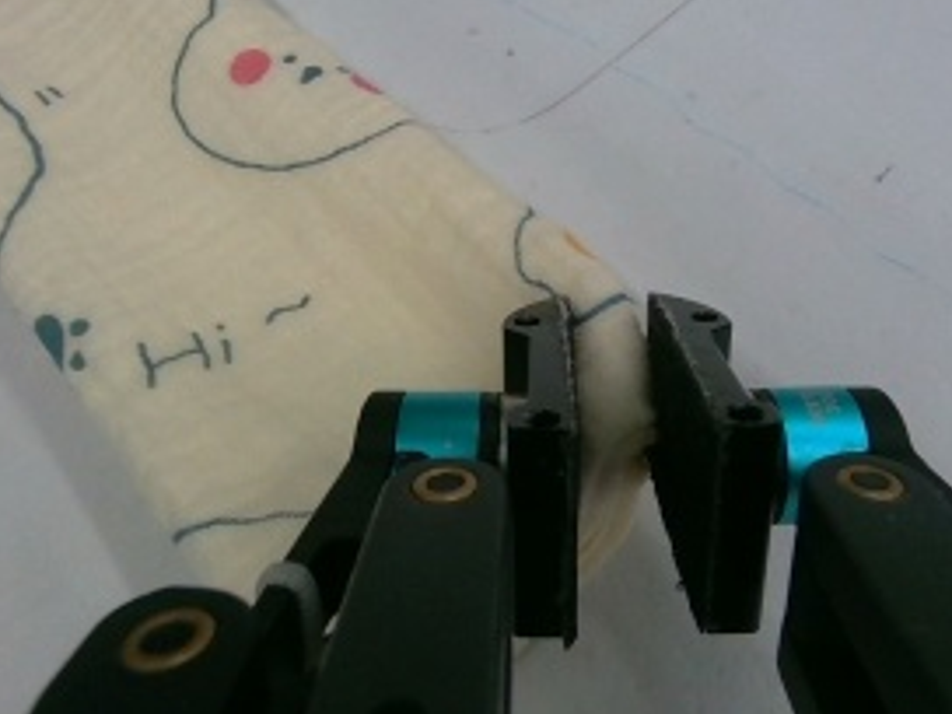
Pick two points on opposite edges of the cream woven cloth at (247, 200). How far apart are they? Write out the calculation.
True size ≈ 6.1 cm
Endpoints: (45, 349), (387, 99)
Apparent size = sqrt((387 - 45)^2 + (349 - 99)^2) = 424 px
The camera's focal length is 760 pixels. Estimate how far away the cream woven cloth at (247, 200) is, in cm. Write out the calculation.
Distance = focal length * true size / apparent size = 760 * 6.1 / 424 = 10.9 cm
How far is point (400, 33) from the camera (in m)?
0.17
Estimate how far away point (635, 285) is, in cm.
13.2
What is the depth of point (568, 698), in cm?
10.7
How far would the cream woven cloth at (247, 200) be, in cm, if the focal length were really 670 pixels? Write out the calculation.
Distance = focal length * true size / apparent size = 670 * 6.1 / 424 = 9.6 cm
